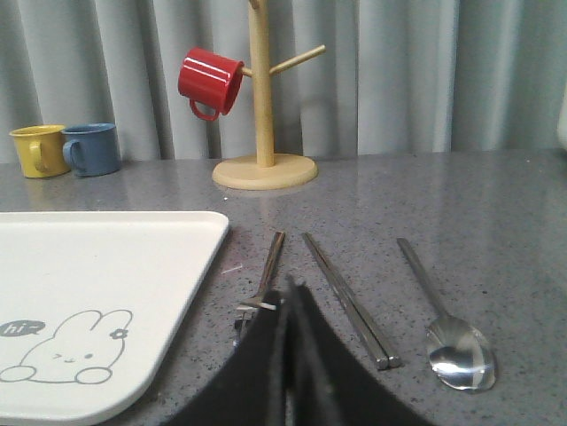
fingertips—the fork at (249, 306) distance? around 19.6 cm
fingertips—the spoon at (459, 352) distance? around 17.6 cm
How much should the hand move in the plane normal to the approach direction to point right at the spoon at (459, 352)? 9.8 cm right and 9.8 cm down
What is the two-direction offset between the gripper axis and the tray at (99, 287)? 14.5 cm left and 11.1 cm down
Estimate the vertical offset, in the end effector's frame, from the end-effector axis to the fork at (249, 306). 10.5 cm down
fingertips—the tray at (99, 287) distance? around 27.0 cm
